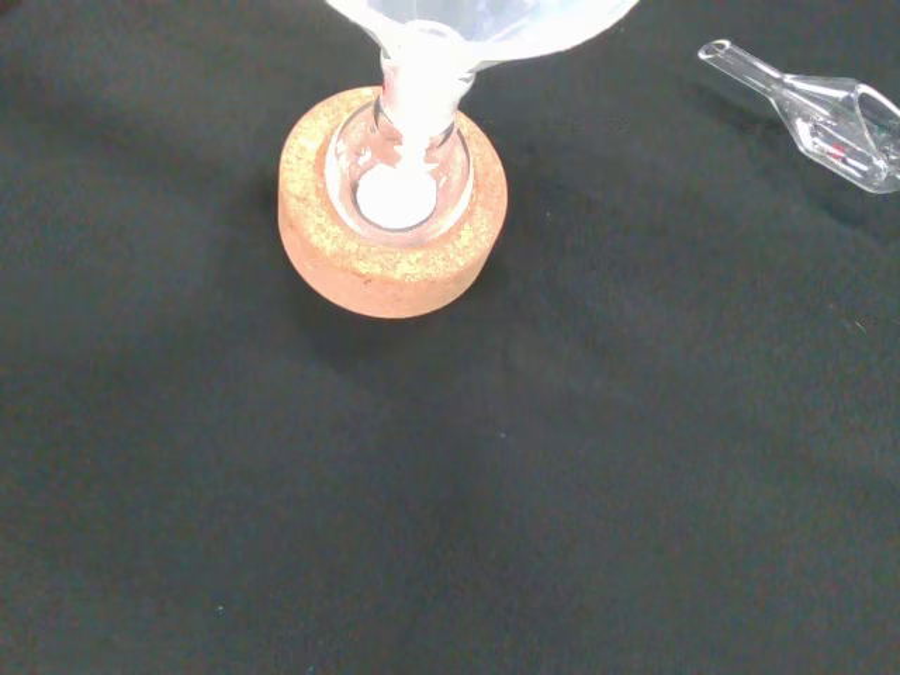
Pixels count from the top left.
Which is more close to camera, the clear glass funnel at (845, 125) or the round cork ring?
the round cork ring
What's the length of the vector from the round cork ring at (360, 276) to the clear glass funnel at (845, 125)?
approximately 23.0cm
